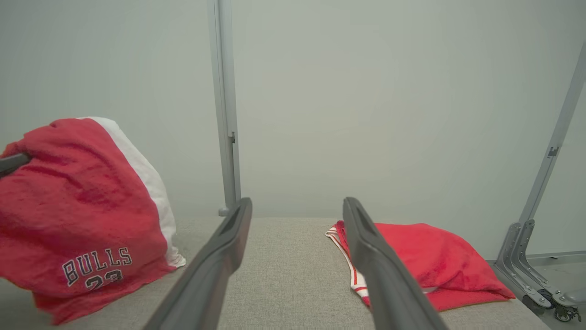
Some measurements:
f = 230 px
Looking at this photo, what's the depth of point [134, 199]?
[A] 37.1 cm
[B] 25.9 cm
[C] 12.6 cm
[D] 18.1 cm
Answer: [B]
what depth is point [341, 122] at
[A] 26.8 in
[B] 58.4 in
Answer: [A]
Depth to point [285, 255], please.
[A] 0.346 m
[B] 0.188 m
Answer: [A]
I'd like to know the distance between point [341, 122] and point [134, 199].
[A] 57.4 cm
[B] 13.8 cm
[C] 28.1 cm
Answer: [A]
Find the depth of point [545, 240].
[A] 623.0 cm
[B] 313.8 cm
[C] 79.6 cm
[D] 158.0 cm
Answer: [C]
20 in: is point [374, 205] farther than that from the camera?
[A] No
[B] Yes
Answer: [B]
